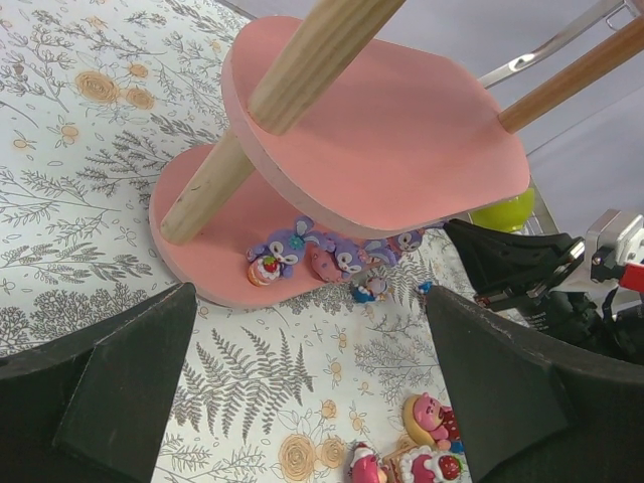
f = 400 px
Input: Please tell me the depth of point (560, 335) as seen from the camera. [inches]
Output: 14.3 inches
Input: How much extra distance from the camera does point (347, 326) have compared with point (575, 418) in inches?
Output: 15.5 inches
Input: Compute the depth of point (351, 461) in camera coordinates. [inches]
Output: 15.3 inches
Input: Depth to point (255, 381), please. [inches]
Output: 14.4 inches
Input: Looking at this photo, what's the depth of point (466, 423) in inches?
Output: 4.4 inches
